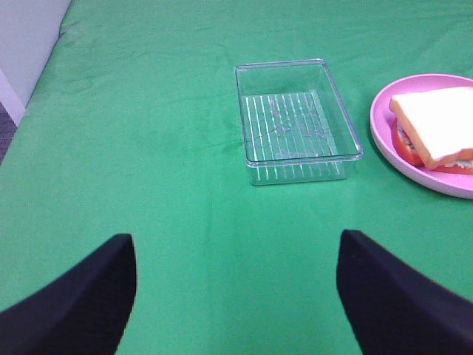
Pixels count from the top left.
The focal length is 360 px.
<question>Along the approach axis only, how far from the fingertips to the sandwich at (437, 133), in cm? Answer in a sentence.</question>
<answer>To be level with the sandwich at (437, 133), the gripper must still advance 30.8 cm.</answer>
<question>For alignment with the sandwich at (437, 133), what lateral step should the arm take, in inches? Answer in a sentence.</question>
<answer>The arm's lateral step to align the jaws with the sandwich at (437, 133) is 9.5 in to the right.</answer>
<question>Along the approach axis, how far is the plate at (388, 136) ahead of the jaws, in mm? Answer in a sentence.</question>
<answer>The axial distance from the jaws to the plate at (388, 136) is 360 mm.</answer>
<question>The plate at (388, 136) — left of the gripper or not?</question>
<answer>No.</answer>
